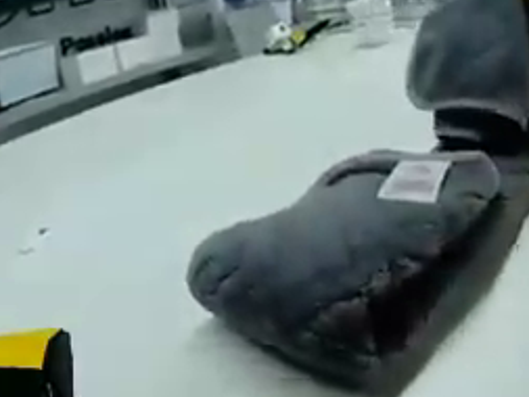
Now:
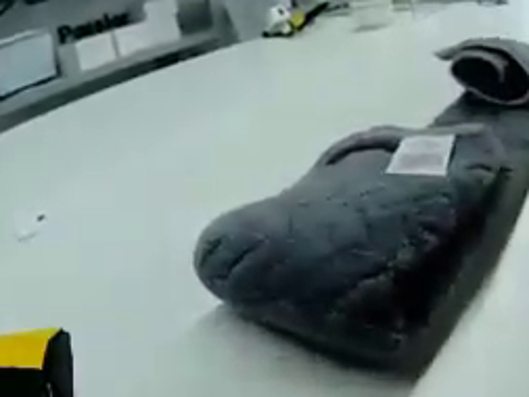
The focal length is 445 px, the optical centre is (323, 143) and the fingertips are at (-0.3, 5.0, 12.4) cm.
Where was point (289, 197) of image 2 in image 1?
[281, 218]
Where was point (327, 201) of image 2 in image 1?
[315, 225]
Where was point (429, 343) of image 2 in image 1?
[408, 364]
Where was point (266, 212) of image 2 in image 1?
[256, 232]
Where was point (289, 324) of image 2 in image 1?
[273, 342]
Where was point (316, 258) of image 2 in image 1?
[298, 280]
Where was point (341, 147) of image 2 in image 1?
[340, 169]
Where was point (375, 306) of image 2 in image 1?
[348, 328]
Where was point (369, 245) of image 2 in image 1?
[349, 269]
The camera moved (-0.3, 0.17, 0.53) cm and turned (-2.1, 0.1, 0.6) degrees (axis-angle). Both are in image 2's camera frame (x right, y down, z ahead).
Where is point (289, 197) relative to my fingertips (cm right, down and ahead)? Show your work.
Match in image 1: (281, 218)
Lens distortion: small
Corrected for the turn = (281, 218) rotated by (2.1, -0.1, -0.6) degrees = (281, 202)
Shift in x = 281 - 289 = -8 px, too small to triangulate
Depth: about 21.6 cm
Right of the camera = (x - centre x) * depth / focal length = (289 - 323) * 21.6 / 445 = -1.7 cm
Down from the camera = (y - centre y) * depth / focal length = (197 - 143) * 21.6 / 445 = 2.6 cm
From the fingertips = (right, down, depth) - fingertips = (-1.7, 2.6, 21.6) - (-0.3, 5.0, 12.4) = (-1.4, -2.4, 9.2) cm
Between the fingers? no
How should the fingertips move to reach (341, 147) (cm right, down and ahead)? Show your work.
Match in image 1: (340, 169)
Lens distortion: small
Corrected for the turn = (340, 169) rotated by (2.1, -0.1, -0.6) degrees = (339, 152)
Shift in y = 152 - 147 = 5 px, too small to triangulate
Depth: about 26.6 cm
Right of the camera = (x - centre x) * depth / focal length = (341 - 323) * 26.6 / 445 = 1.1 cm
Down from the camera = (y - centre y) * depth / focal length = (147 - 143) * 26.6 / 445 = 0.2 cm
From the fingertips = (right, down, depth) - fingertips = (1.1, 0.2, 26.6) - (-0.3, 5.0, 12.4) = (1.4, -4.8, 14.2) cm
Between the fingers? no
